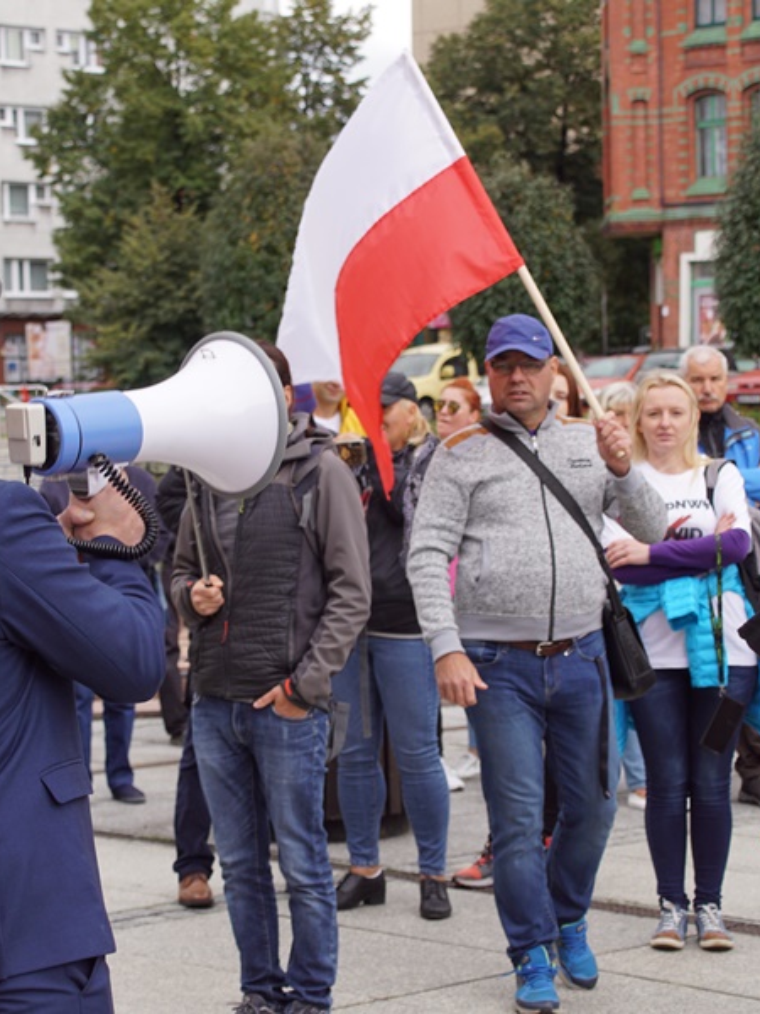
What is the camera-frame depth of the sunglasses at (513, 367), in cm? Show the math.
Edge pixels: (491, 367), (545, 366)
Real size across the line of sight ~ 14.1 cm
Apparent size = sqrt((545 - 491)**2 + (367 - 366)**2) = 54 px
Focal length ~ 3160 px
Distance = focal length * real size / apparent size = 3160 * 14.1 / 54 = 825.1 cm
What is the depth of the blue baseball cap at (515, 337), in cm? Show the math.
Edge pixels: (485, 346), (554, 346)
Real size across the line of sight ~ 18.2 cm
Apparent size = 554 - 485 = 69 px
Distance = focal length * real size / apparent size = 3160 * 18.2 / 69 = 833.5 cm
